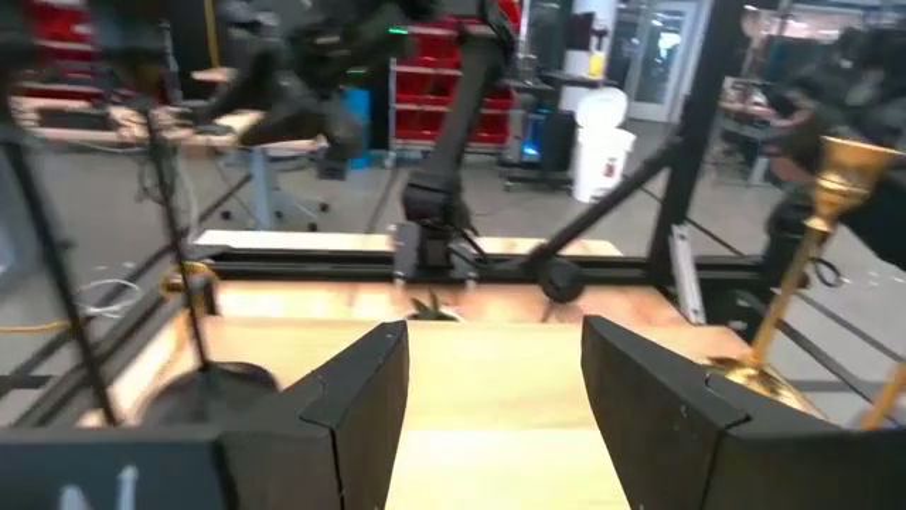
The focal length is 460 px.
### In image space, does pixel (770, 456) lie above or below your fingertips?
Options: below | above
below

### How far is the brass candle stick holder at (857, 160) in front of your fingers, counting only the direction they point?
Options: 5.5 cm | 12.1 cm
12.1 cm

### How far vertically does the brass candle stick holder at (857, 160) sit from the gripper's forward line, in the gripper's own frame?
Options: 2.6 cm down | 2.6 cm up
2.6 cm up

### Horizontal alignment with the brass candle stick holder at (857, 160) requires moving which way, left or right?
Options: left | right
right

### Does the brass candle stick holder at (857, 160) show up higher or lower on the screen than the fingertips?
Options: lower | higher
higher

